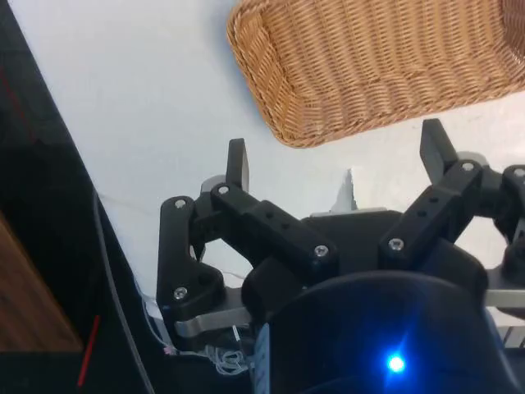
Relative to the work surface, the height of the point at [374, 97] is 26 millimetres.
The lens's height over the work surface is 522 millimetres.
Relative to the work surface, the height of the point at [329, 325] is 463 millimetres.
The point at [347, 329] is 465 millimetres above the work surface.
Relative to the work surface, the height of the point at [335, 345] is 469 millimetres.
